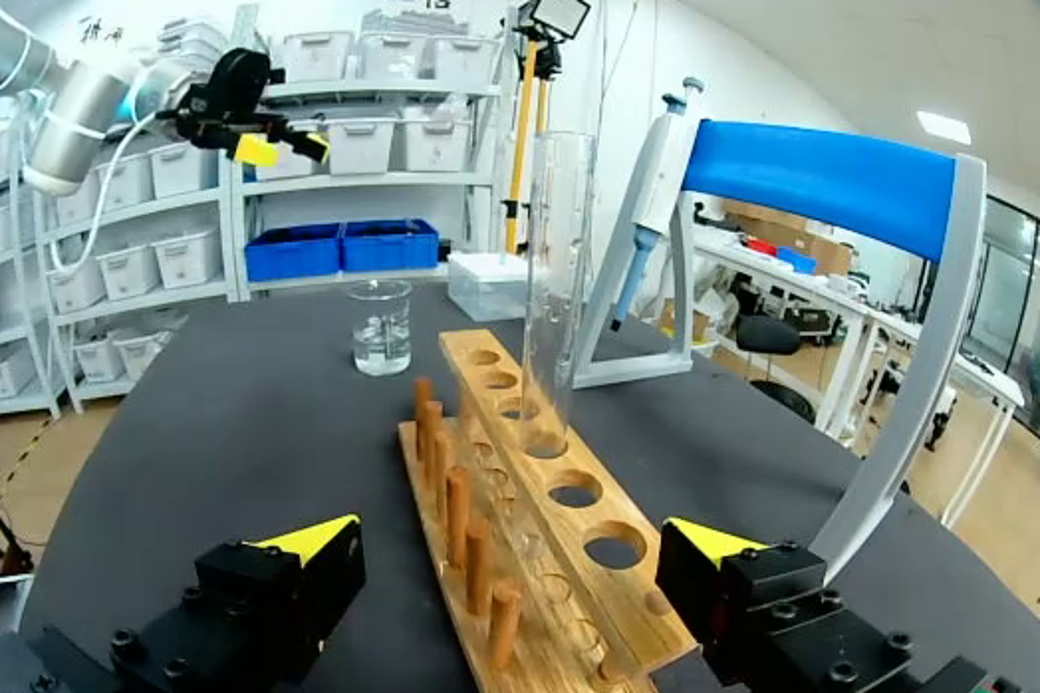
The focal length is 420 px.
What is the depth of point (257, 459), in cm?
27.0
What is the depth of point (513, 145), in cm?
163.8
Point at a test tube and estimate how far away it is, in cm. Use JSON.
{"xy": [560, 209], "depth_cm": 13.3}
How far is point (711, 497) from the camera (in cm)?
27.1
